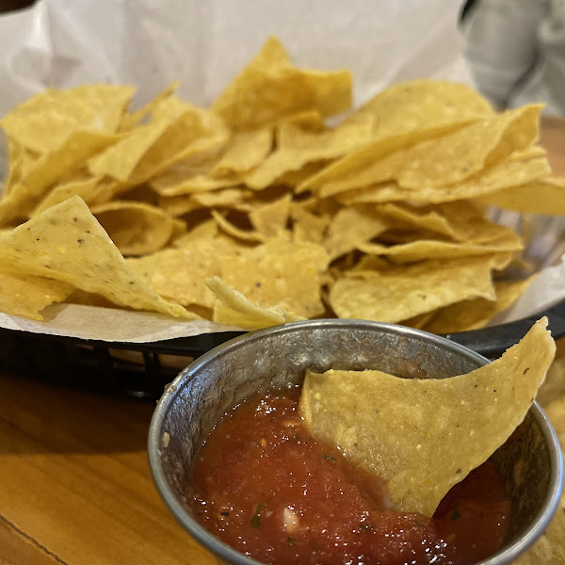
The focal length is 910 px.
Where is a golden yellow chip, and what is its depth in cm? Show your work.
Position in the image: (426, 418)
Opposite edges: (316, 437), (542, 380)
Apparent size = sqrt((542 - 316)^2 + (437 - 380)^2) = 233 px
Physical size ≈ 4.8 cm
Depth = focal length * physical size / apparent size = 910 * 4.8 / 233 = 18.7 cm
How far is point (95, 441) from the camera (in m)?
0.23
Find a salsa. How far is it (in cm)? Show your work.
Position in the image: (328, 497)
Opposite edges: (195, 466), (503, 540)
Apparent size = sqrt((503 - 195)^2 + (540 - 466)^2) = 317 px
Physical size ≈ 6.2 cm
Depth = focal length * physical size / apparent size = 910 * 6.2 / 317 = 17.8 cm
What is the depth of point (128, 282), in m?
0.21
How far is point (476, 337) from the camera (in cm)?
22.0
